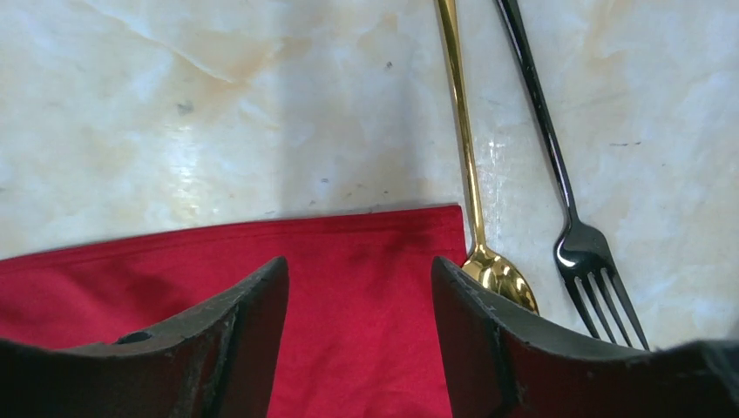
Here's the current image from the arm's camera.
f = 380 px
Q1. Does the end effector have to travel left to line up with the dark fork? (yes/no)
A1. No

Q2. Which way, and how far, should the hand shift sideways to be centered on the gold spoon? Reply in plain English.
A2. Measured sideways from the fingers, the position of the gold spoon is 5.7 cm right.

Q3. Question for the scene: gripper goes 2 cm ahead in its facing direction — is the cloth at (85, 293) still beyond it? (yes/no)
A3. No

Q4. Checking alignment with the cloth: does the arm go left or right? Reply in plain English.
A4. Aligning the TCP with the cloth requires a shift to the left.

